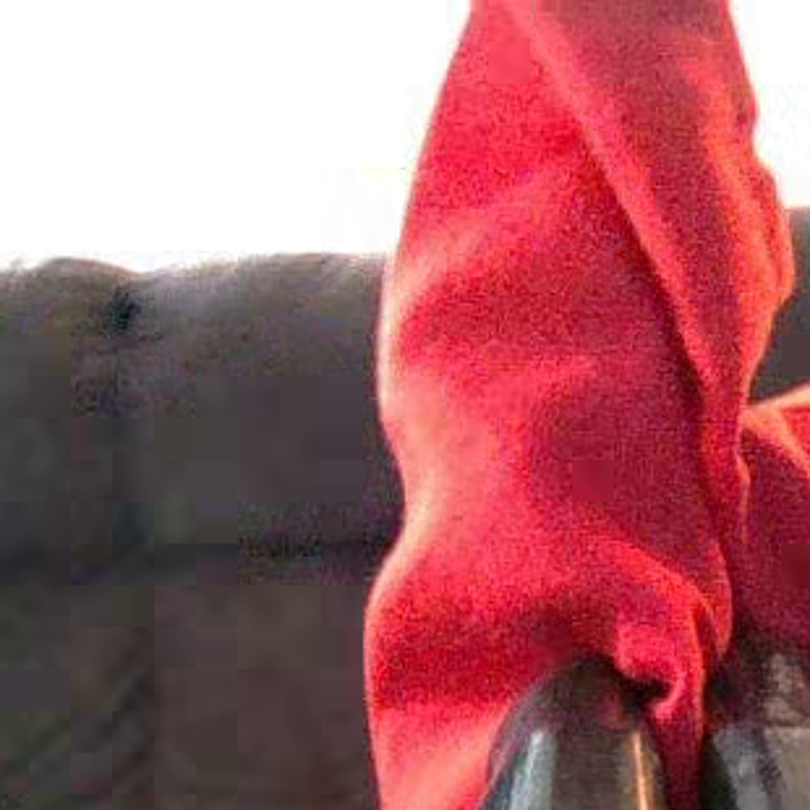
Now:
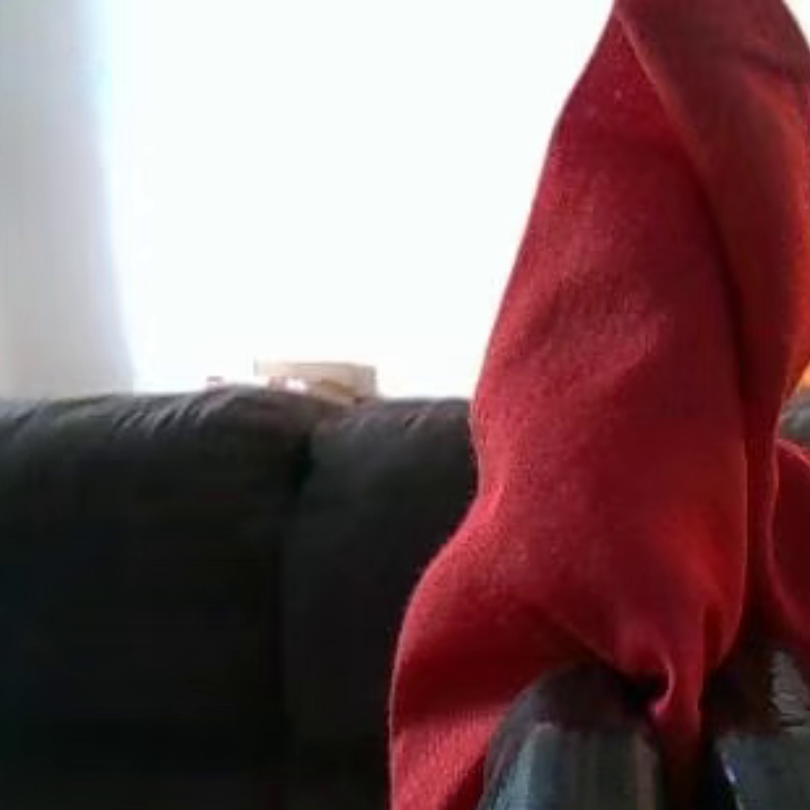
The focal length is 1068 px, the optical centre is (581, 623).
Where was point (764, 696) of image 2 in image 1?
on the gripper
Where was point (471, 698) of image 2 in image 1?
on the gripper
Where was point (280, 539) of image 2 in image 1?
[119, 370]
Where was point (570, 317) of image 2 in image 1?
moved
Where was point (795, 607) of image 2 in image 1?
on the gripper
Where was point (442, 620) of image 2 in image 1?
on the gripper
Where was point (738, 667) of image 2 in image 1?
on the gripper
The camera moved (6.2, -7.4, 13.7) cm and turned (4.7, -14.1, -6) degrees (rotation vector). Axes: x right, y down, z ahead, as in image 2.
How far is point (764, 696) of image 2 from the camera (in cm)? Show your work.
Same point in image 1: it moves with the camera, so can't triangulate
Estimated depth ~ 7.9 cm
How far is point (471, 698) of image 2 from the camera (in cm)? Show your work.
Same point in image 1: it moves with the camera, so can't triangulate
Estimated depth ~ 10.0 cm
